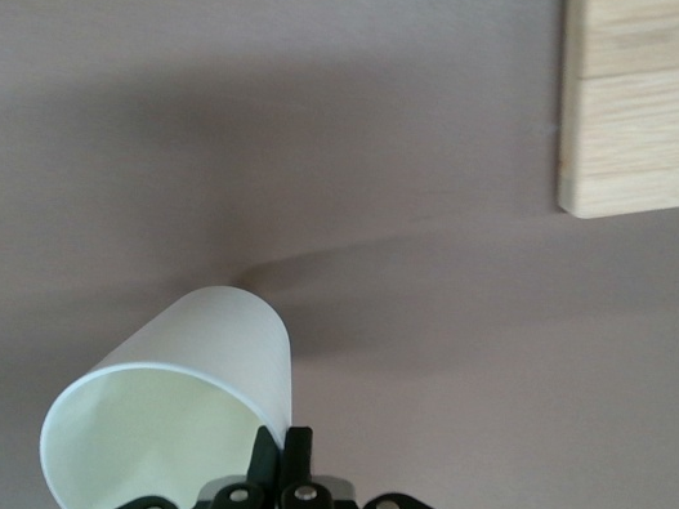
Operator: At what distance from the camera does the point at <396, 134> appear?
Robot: Approximately 204 millimeters.
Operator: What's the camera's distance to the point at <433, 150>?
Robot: Approximately 207 millimeters.
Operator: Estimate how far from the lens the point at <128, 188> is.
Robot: Approximately 209 millimeters.
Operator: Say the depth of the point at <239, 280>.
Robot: Approximately 227 millimeters.
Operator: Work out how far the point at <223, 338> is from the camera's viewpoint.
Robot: Approximately 164 millimeters.
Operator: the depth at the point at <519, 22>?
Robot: Approximately 190 millimeters.
